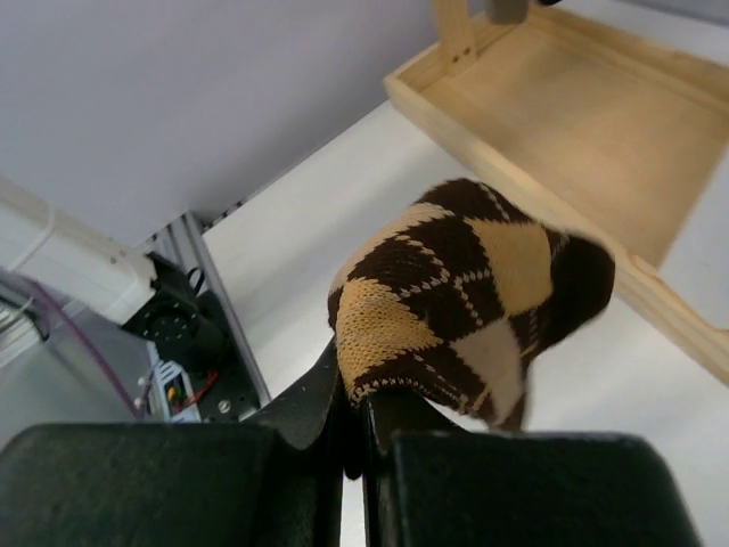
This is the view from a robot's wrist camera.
The z-distance from the camera to the checked sock at 456,296 is 12.3 cm.
The camera sees the spot at 170,169 at a depth of 70.0 cm.
The depth of the spot at 471,337 is 12.9 cm.
